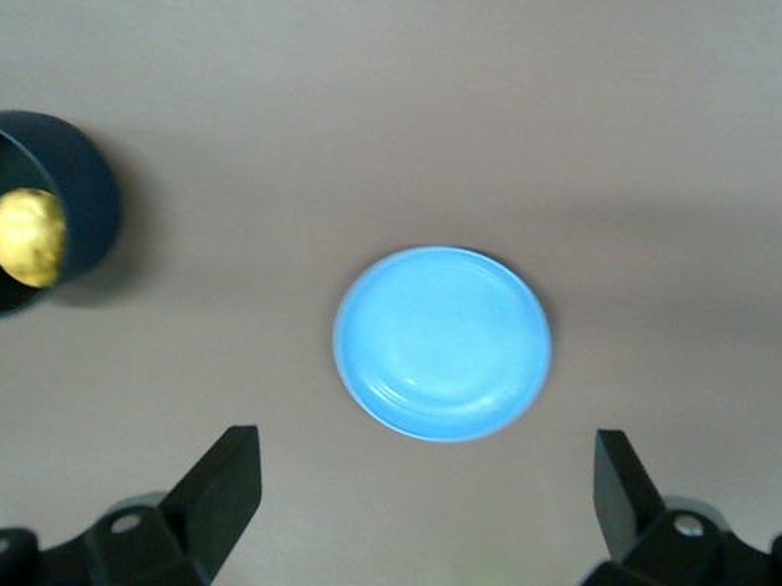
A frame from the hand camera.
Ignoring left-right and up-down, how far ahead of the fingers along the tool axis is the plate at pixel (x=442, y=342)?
Roughly 37.5 centimeters.
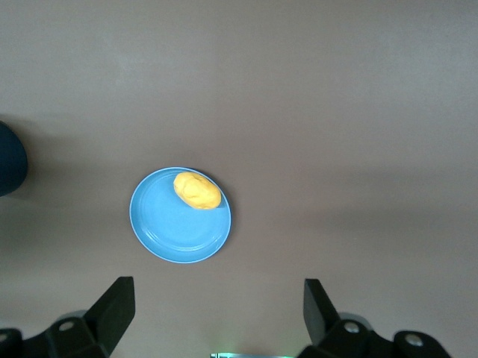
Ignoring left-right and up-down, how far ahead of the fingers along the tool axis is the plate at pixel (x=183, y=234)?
Roughly 41.0 centimeters.
